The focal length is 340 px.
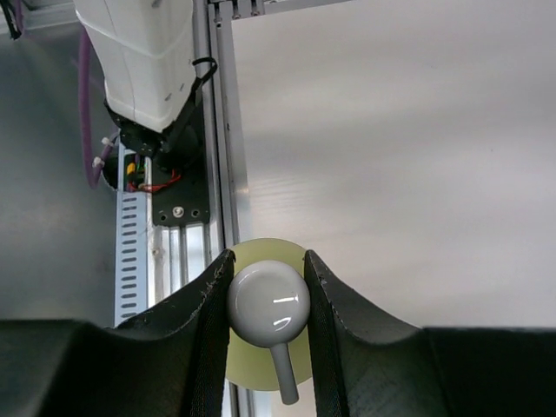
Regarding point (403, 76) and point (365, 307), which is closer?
point (365, 307)

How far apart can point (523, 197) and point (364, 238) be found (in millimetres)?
190

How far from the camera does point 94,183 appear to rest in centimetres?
44.1

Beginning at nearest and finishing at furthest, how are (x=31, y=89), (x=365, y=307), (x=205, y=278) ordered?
(x=365, y=307) < (x=205, y=278) < (x=31, y=89)

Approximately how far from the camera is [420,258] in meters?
0.38

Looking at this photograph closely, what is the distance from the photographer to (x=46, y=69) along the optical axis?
0.51 m

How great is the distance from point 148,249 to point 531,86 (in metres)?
0.52

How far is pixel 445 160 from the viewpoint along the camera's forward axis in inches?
16.18

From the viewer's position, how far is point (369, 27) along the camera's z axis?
479 mm

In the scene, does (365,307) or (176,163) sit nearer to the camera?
(365,307)

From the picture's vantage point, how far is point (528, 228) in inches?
14.92

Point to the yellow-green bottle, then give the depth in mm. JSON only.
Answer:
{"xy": [256, 369], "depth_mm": 168}

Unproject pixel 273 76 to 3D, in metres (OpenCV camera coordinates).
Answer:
(-0.007, -0.185, 0.468)

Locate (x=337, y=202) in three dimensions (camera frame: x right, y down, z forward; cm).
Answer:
(7.1, -1.0, 40.7)

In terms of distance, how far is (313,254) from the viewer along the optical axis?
0.14 meters

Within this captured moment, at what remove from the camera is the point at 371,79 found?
1.487 ft

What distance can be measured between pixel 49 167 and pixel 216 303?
464 mm

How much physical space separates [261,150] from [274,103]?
0.07 meters
